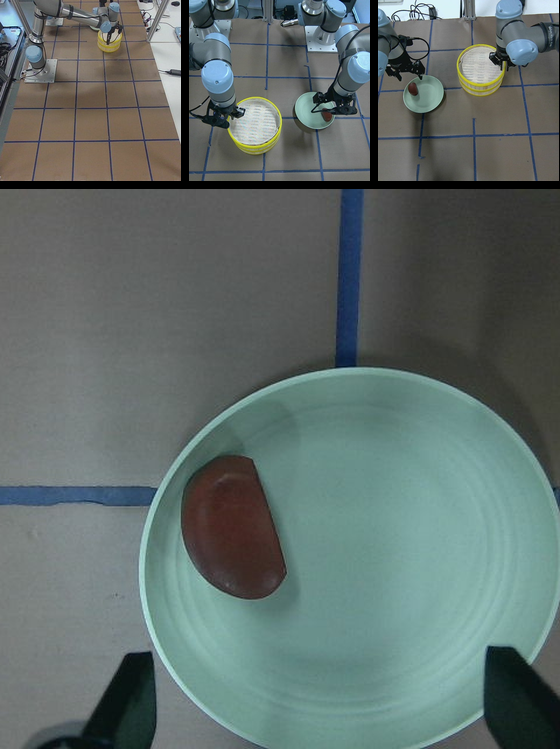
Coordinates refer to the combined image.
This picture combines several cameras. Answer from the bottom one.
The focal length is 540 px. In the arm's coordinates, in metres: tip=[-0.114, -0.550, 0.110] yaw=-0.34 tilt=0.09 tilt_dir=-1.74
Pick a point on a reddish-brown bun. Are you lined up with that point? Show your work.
Reddish-brown bun: pixel (232, 544)
Going straight down, the gripper lands at: (296, 542)
Error right in the picture: about -0.029 m
Error up in the picture: about 0.013 m
Picture right, in the arm's axes = (cos(yaw), sin(yaw)) = (cos(-0.34), sin(-0.34)) = (0.943, -0.333)
Picture up, in the arm's axes = (-sin(yaw), cos(yaw)) = (0.333, 0.943)
Move = error right * picture right + error up * picture up = -0.029 * (0.943, -0.333) + 0.013 * (0.333, 0.943) = (-0.023, 0.022) m
New position = tip + move = (-0.114, -0.550) + (-0.023, 0.022) = (-0.137, -0.528) m
Length of the move = sqrt((-0.023)^2 + 0.022^2) = 0.032 m
Lined up (within 0.02 m)? 0.032 >= 0.02, so no
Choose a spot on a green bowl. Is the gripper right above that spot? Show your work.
Green bowl: pixel (423, 539)
Going straight down, the gripper lands at: (296, 542)
Error right in the picture: about 0.064 m
Error up in the picture: about 0.000 m
Picture right, in the arm's axes = (cos(yaw), sin(yaw)) = (cos(-0.34), sin(-0.34)) = (0.943, -0.333)
Picture up, in the arm's axes = (-sin(yaw), cos(yaw)) = (0.333, 0.943)
Move = error right * picture right + error up * picture up = 0.064 * (0.943, -0.333) + 0.000 * (0.333, 0.943) = (0.060, -0.021) m
New position = tip + move = (-0.114, -0.550) + (0.060, -0.021) = (-0.054, -0.571) m
Length of the move = sqrt(0.060^2 + (-0.021)^2) = 0.064 m
Lined up (within 0.02 m)? 0.064 >= 0.02, so no
